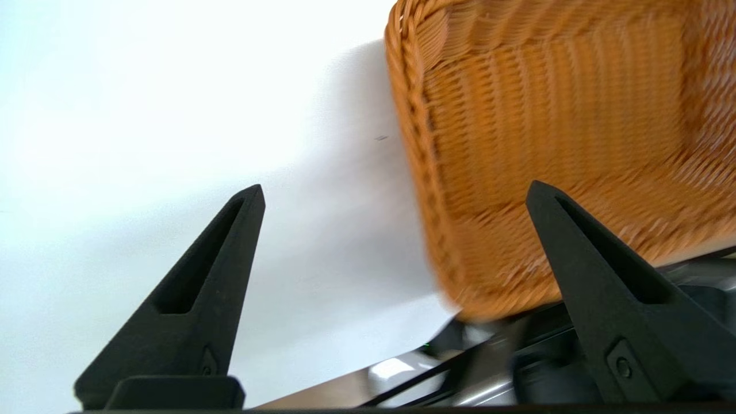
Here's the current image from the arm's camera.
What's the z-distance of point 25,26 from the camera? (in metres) 0.231m.
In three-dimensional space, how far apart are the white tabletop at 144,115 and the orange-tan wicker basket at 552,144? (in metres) 0.302m.
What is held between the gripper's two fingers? Nothing
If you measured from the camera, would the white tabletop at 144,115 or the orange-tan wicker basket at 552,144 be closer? The white tabletop.
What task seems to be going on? Unclear; perhaps moving something to or from a basket
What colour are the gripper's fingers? Black or dark grey
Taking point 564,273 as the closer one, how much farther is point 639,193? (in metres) 0.183m.
